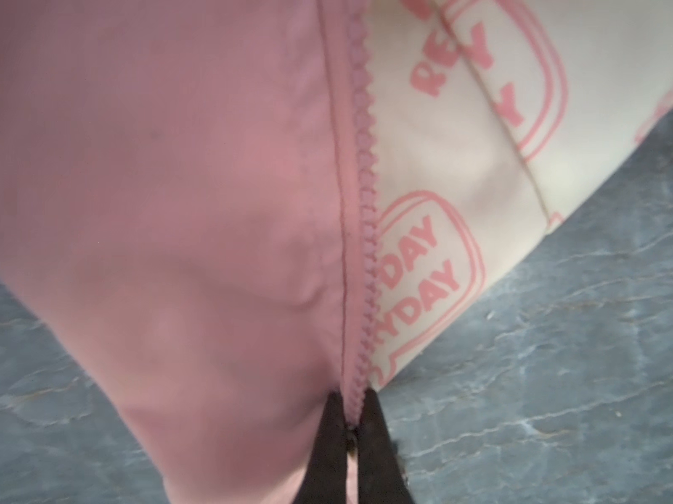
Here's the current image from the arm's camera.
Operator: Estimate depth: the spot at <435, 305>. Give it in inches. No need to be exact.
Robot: Approximately 4 in.
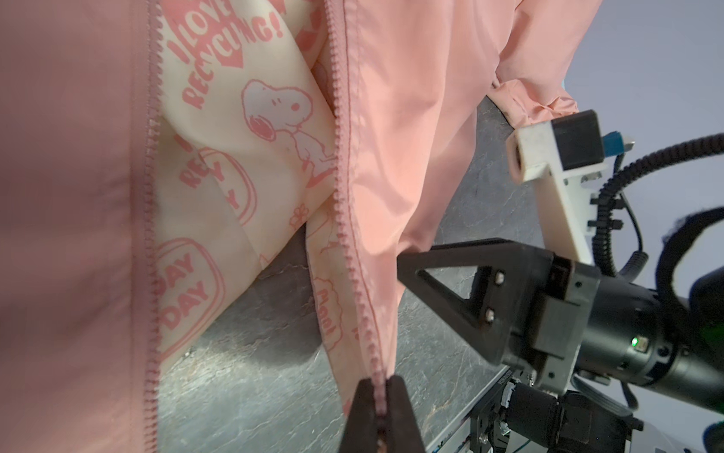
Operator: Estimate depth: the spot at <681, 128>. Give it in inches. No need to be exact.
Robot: Approximately 19 in.
